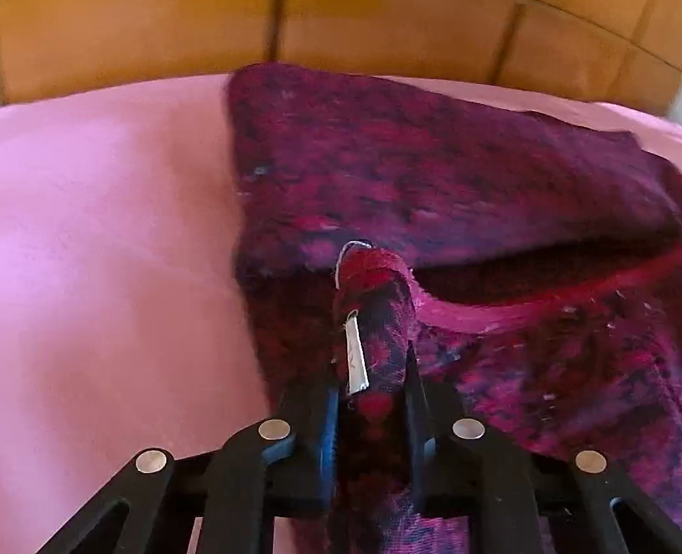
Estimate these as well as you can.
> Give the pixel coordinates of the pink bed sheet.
(46, 276)
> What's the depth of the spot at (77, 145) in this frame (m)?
I'd say 0.290 m.
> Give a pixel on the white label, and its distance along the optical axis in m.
(355, 361), 0.105 m
